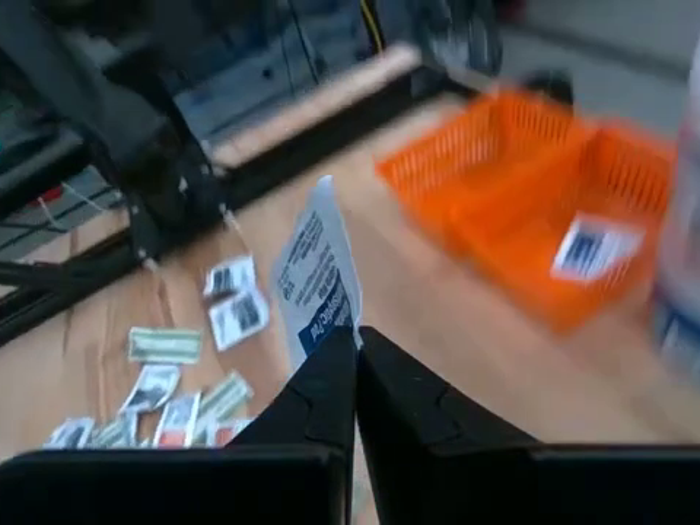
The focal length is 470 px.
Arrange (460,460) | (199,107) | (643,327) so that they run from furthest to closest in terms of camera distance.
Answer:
1. (199,107)
2. (643,327)
3. (460,460)

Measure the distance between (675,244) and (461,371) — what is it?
154 millimetres

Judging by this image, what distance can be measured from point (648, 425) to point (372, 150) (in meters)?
0.393

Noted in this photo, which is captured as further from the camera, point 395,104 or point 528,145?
point 395,104

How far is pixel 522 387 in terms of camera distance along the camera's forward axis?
1.066 feet

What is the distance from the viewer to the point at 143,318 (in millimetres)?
486

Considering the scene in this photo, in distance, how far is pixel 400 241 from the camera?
17.79 inches

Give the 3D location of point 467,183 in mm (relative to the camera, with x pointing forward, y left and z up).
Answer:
(474, -114, 78)

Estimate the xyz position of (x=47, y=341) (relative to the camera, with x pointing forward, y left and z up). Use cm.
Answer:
(51.0, 34.6, -9.1)

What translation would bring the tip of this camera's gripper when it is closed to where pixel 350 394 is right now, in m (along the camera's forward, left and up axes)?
(-0.038, 0.002, -0.002)

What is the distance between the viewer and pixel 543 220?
1.345 feet

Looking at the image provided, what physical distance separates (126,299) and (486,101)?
0.436 m

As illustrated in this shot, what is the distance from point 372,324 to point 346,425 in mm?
335

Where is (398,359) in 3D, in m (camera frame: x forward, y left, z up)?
(0.086, -0.009, -0.017)

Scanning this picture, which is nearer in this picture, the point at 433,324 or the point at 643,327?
the point at 643,327

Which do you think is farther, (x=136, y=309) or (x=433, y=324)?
(x=136, y=309)

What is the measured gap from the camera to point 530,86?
0.490 m

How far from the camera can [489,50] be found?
7.124ft

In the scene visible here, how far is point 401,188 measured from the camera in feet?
1.410

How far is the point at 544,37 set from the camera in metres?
2.314

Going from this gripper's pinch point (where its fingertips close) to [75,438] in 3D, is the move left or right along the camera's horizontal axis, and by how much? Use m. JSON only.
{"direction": "left", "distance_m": 0.243}

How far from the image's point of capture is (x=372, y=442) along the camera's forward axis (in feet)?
0.281

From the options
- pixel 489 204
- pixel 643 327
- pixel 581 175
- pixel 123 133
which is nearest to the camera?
pixel 643 327

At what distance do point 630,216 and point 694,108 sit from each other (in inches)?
8.47

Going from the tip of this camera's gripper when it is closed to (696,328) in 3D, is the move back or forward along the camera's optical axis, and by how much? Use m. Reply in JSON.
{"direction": "forward", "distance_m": 0.153}

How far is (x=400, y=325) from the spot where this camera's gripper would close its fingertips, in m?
0.281

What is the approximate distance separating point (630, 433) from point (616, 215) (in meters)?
0.183
